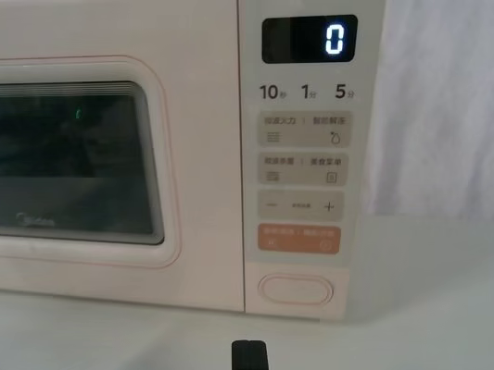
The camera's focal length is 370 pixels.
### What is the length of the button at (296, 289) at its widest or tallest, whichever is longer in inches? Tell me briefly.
Roughly 2.2 inches.

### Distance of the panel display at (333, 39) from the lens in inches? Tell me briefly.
8.0 inches.

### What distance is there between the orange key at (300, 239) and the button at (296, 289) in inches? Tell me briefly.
Roughly 1.8 inches in a straight line.

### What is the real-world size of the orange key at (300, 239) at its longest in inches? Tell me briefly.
About 2.3 inches, I think.

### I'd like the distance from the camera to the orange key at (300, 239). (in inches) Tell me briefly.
It's about 10.4 inches away.

